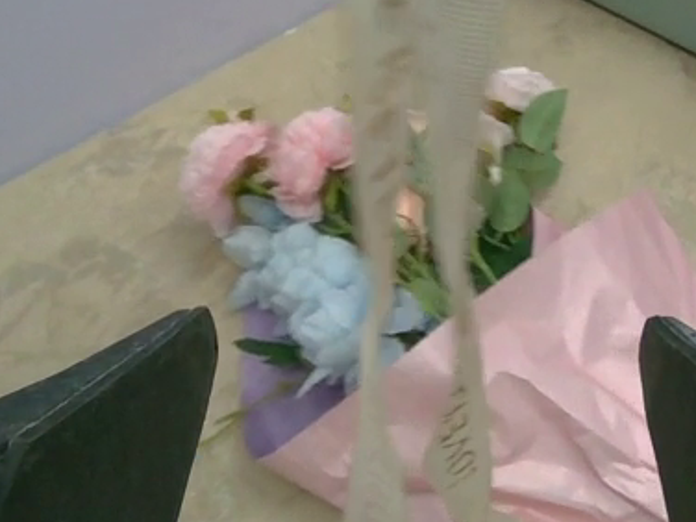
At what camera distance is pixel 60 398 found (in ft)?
0.344

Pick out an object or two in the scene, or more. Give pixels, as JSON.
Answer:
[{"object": "cream woven ribbon", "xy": [421, 30]}]

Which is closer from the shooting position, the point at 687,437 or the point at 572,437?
the point at 687,437

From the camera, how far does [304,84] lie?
0.675m

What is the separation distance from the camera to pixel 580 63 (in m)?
0.708

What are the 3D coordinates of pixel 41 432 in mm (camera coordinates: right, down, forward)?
(-33, 19, 95)

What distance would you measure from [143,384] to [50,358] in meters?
0.422

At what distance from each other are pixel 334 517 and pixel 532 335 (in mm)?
152

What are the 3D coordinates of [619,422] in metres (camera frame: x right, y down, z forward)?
(0.136, 0.081, 0.392)

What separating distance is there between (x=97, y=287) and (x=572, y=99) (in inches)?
16.17

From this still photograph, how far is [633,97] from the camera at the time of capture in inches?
26.80

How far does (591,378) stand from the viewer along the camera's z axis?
0.404 meters

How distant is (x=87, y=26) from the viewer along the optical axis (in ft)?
1.876

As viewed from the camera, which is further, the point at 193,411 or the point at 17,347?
the point at 17,347

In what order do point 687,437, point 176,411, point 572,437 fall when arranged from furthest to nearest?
point 572,437, point 176,411, point 687,437

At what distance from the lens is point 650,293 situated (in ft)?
1.397

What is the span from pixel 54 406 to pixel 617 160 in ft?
1.957

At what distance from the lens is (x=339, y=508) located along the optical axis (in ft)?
1.409
